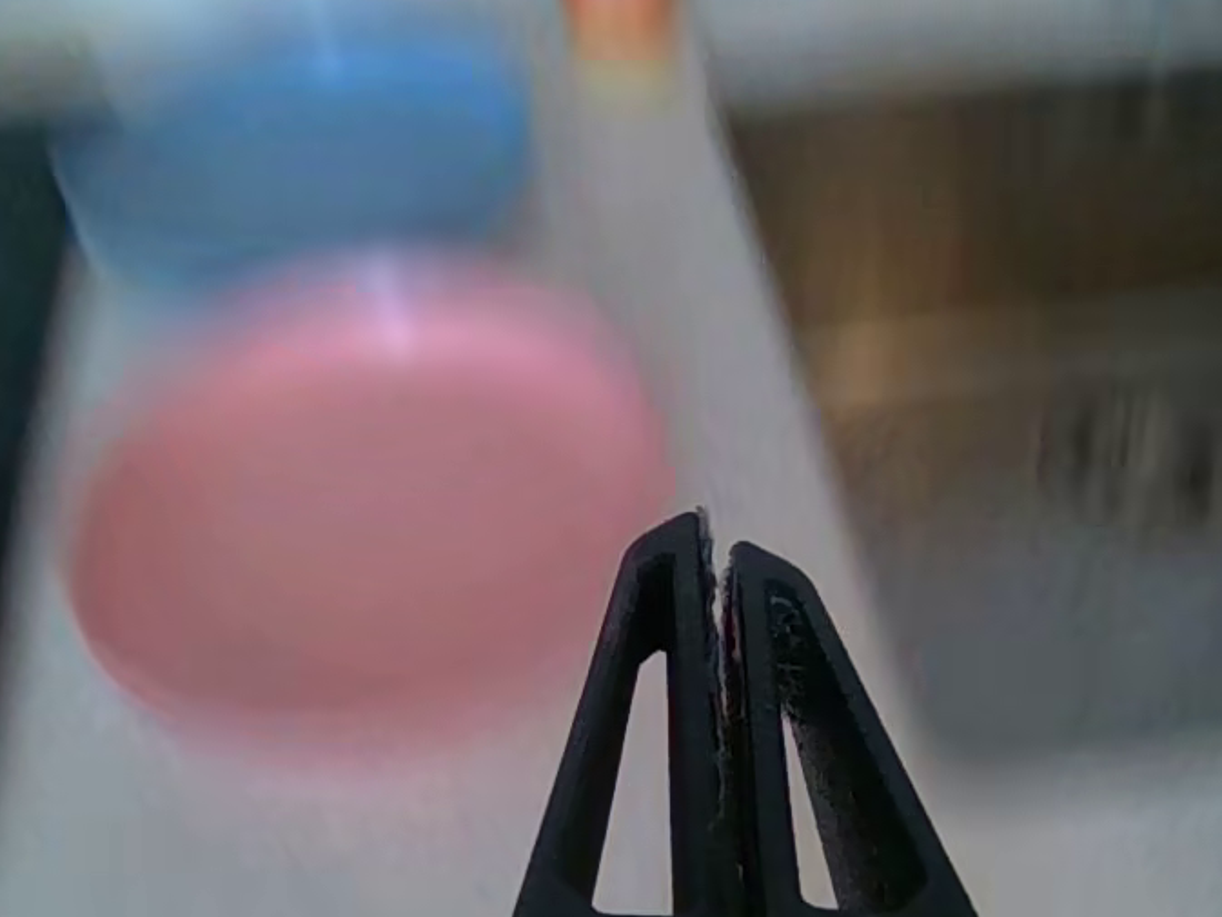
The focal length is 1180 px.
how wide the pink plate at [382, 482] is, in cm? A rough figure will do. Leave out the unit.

20

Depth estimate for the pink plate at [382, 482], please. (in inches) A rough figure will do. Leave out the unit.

17

